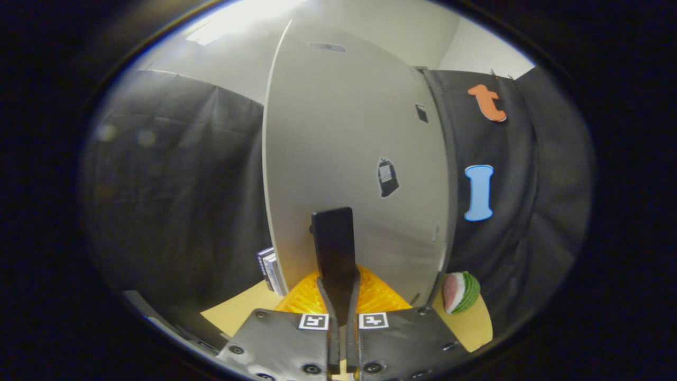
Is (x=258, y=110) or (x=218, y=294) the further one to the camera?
(x=258, y=110)

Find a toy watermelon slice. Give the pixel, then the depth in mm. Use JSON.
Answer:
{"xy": [461, 290], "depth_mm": 471}

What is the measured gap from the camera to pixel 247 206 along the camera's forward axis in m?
0.874

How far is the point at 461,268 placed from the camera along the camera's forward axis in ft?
2.422

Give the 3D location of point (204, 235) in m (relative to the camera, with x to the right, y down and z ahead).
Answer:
(-0.677, 0.215, 0.626)

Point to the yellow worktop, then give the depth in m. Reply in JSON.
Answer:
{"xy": [238, 309], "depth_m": 0.509}

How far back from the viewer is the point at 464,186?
677mm

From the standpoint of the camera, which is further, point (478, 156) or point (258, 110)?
point (258, 110)

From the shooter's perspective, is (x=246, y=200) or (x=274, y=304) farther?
(x=246, y=200)

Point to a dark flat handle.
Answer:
(334, 248)

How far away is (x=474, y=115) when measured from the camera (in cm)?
56.4

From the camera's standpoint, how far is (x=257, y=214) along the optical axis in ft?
3.041

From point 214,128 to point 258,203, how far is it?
1.871 feet

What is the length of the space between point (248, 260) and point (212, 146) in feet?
2.438

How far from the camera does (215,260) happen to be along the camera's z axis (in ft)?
2.128

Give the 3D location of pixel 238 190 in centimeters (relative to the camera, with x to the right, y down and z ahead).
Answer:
(-57.4, -4.5, 82.8)

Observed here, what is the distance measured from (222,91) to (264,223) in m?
0.979

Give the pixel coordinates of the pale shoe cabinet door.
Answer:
(354, 148)

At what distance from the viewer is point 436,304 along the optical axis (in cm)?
52.2

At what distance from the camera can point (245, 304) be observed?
0.567 m

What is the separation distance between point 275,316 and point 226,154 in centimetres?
97.0
